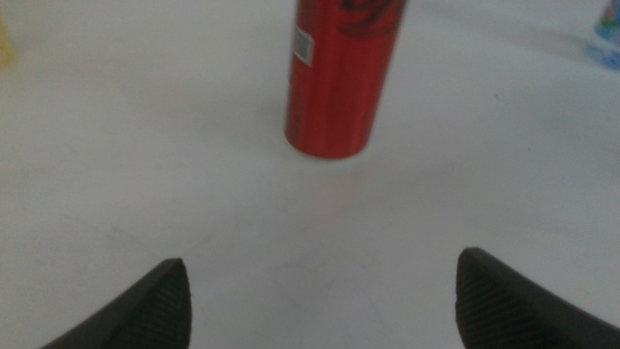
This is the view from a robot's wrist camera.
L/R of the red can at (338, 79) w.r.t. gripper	Right.
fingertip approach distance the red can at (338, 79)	13.5 centimeters.
